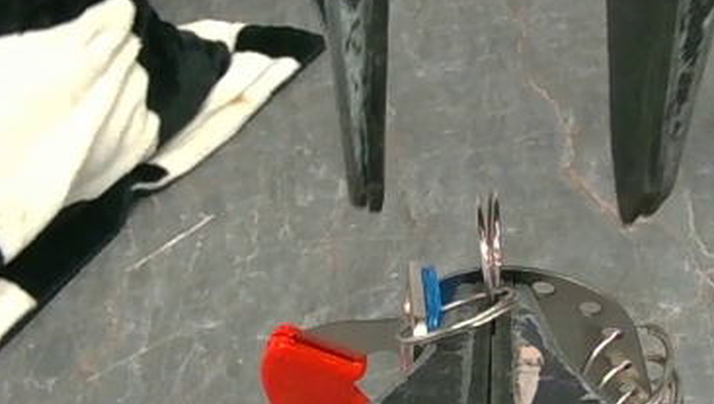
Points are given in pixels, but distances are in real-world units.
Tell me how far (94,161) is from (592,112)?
0.361 metres

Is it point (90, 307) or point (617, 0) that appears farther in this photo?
point (90, 307)

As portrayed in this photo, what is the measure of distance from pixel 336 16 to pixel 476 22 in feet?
2.135

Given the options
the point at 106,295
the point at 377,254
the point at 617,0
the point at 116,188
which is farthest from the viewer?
the point at 116,188

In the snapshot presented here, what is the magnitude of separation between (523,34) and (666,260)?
0.915 feet

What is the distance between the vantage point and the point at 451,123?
2.127 ft

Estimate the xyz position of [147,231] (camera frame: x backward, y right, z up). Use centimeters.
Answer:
(-64.4, -14.7, -2.1)

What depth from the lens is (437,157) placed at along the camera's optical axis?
626 mm

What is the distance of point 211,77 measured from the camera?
28.58 inches

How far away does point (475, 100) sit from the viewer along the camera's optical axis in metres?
0.663

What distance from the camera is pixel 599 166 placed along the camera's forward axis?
578 millimetres

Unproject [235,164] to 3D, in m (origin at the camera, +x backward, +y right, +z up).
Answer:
(-0.675, -0.090, 0.029)

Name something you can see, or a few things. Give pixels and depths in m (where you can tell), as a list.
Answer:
- red tag (315, 387): 0.177 m
- blue-headed key (430, 293): 0.131 m
- keyring (488, 241)

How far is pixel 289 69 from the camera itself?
733 millimetres

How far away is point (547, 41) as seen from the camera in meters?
0.698

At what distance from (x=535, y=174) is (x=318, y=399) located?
43.7 cm

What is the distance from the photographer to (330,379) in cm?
17.4

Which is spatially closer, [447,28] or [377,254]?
[377,254]
